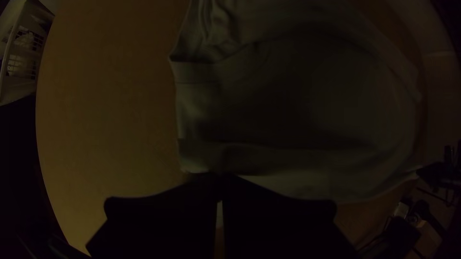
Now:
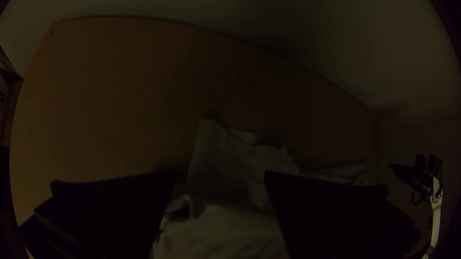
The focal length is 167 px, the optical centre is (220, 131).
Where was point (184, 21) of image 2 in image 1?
out of view
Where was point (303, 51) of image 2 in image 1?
out of view
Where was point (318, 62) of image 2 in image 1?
out of view
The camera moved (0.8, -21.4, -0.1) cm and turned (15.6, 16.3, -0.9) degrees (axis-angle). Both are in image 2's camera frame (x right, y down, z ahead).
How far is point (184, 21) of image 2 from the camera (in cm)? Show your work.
In image 1: out of view, so can't triangulate
Depth ≈ 23.7 cm
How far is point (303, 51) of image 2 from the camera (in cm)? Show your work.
In image 1: out of view, so can't triangulate
Depth ≈ 30.6 cm
